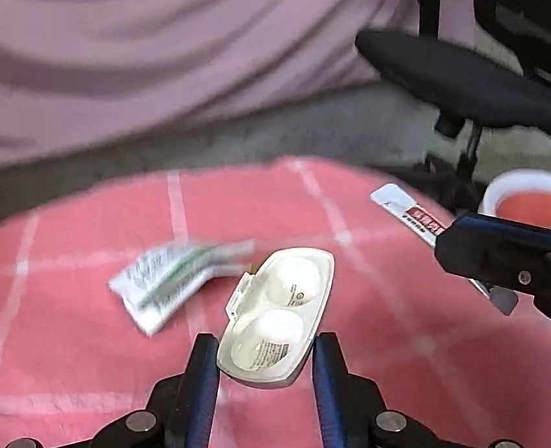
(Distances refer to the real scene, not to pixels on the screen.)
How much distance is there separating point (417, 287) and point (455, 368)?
0.195 feet

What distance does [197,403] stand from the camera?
82 millimetres

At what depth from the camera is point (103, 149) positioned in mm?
1006

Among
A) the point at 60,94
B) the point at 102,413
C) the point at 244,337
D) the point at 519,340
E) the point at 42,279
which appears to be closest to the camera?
the point at 244,337

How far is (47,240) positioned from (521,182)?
44.5 centimetres

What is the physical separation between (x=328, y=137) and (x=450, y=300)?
1.06 metres

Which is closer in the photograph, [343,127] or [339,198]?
[339,198]

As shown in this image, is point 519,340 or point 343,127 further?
point 343,127

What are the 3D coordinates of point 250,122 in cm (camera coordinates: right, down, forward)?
(-7.0, -28.6, 110.5)

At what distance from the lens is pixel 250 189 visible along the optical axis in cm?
28.9

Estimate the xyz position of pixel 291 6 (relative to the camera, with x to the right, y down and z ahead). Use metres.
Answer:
(0.043, -0.528, 0.870)

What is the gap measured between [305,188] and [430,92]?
1.518 feet

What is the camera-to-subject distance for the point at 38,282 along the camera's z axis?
0.642ft

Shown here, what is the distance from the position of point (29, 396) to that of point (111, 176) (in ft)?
3.33

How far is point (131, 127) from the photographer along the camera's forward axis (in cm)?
91.0

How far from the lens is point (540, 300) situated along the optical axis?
10.1cm

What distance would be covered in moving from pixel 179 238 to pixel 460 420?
18.5cm

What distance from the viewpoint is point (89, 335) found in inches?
6.76

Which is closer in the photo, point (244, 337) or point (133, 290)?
point (244, 337)

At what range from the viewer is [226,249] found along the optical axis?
0.22 metres

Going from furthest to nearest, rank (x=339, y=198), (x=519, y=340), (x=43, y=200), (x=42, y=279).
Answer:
(x=43, y=200) > (x=339, y=198) > (x=42, y=279) > (x=519, y=340)

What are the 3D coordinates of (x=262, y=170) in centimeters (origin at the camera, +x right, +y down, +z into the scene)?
(-1.0, -4.2, 31.3)

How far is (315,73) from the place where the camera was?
994 millimetres
